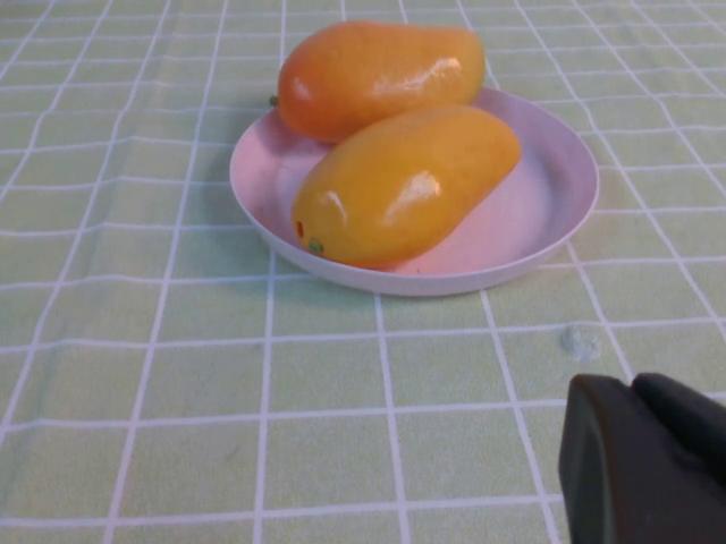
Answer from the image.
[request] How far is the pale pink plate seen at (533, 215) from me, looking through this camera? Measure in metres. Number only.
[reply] 0.353
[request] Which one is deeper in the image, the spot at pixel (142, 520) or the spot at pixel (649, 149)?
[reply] spot at pixel (649, 149)
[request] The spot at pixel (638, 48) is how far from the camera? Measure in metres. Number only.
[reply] 0.510
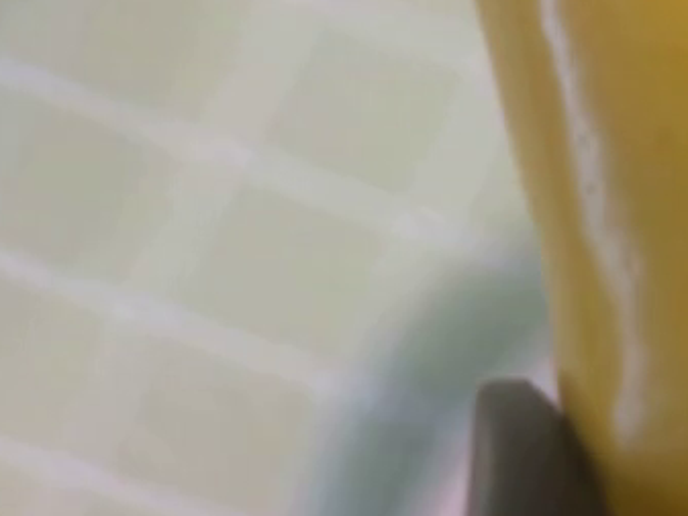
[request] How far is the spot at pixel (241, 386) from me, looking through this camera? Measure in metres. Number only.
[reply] 0.273
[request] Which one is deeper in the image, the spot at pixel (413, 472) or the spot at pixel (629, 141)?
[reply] spot at pixel (413, 472)
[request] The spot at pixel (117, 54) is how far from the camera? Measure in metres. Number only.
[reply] 0.266
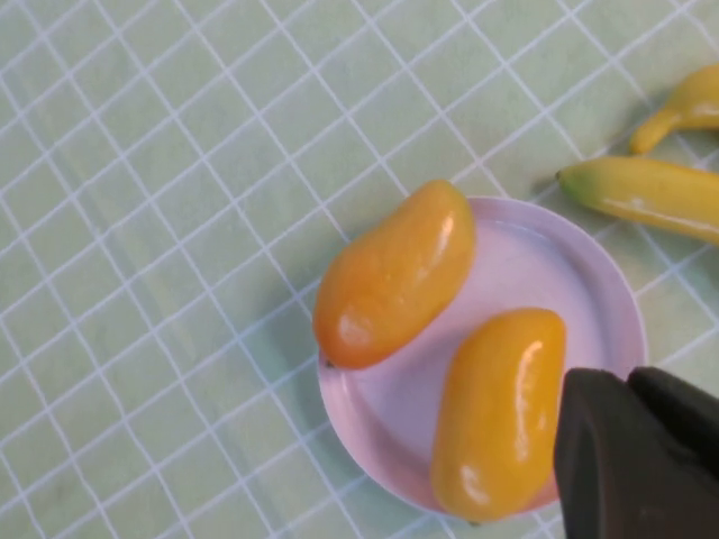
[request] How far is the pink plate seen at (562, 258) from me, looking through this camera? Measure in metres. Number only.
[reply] 0.403
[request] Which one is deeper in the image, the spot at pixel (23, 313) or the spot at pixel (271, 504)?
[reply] spot at pixel (23, 313)
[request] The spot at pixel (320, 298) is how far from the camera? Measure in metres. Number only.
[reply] 0.384
